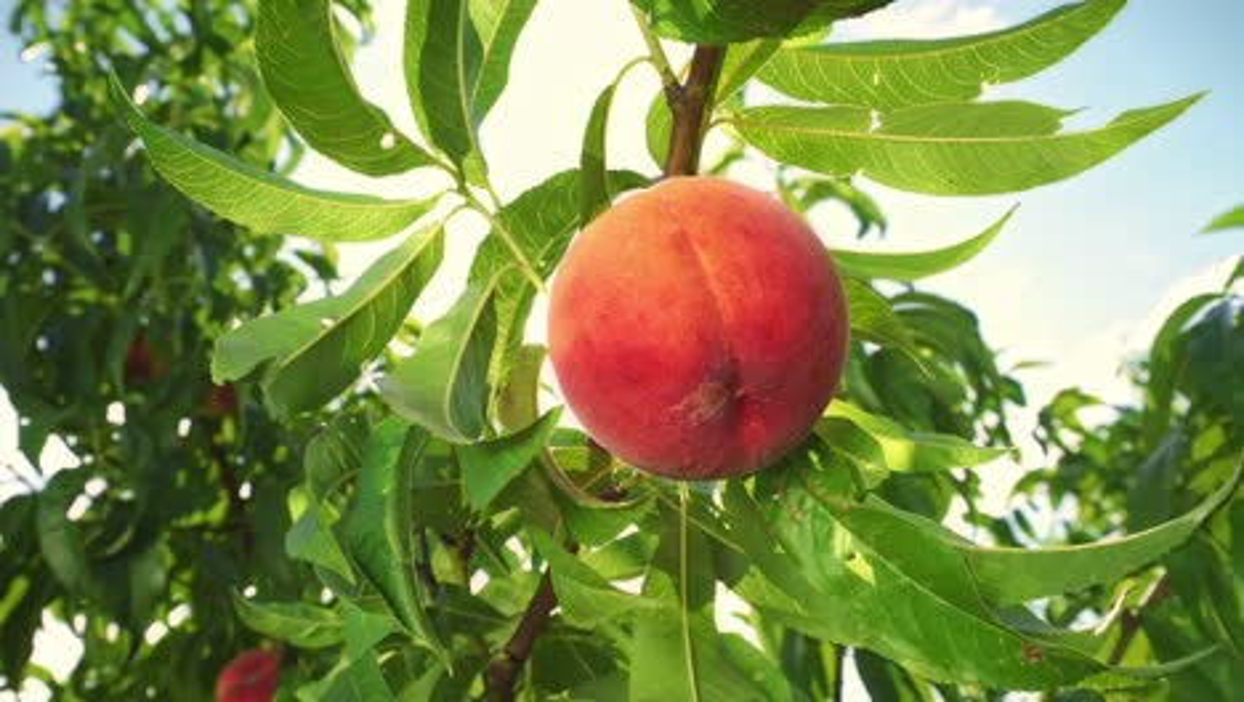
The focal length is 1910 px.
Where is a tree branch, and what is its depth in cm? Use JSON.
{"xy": [692, 110], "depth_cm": 46.7}
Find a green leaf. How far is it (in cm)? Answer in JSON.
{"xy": [947, 144], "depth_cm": 48.8}
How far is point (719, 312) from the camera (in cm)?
43.0
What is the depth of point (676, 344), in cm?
42.9
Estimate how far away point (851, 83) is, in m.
0.490
